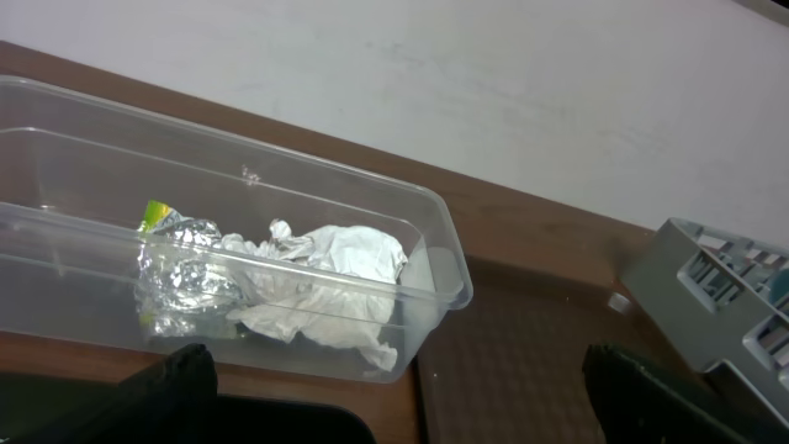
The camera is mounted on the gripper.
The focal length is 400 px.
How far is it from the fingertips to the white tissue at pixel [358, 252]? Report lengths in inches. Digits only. 8.9
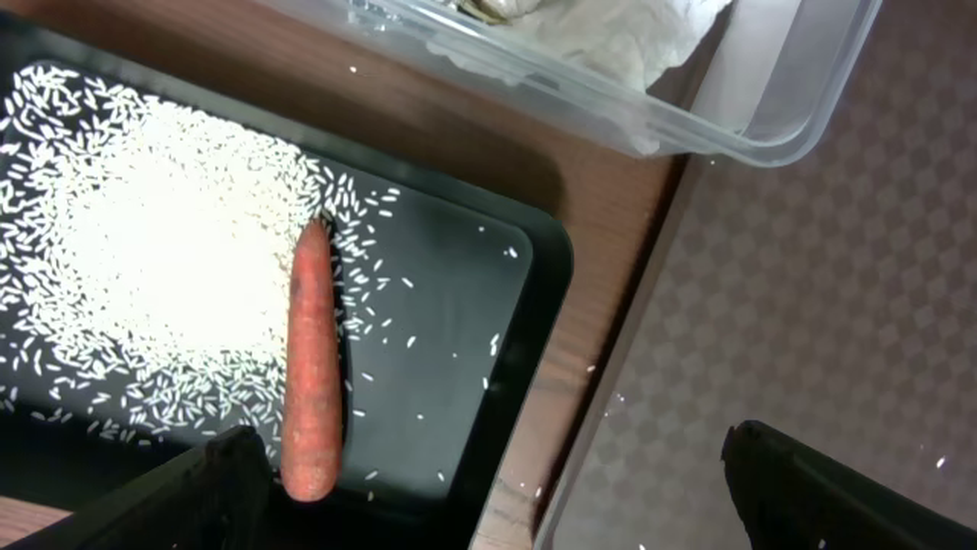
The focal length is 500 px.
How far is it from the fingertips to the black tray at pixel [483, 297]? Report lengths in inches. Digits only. 6.3
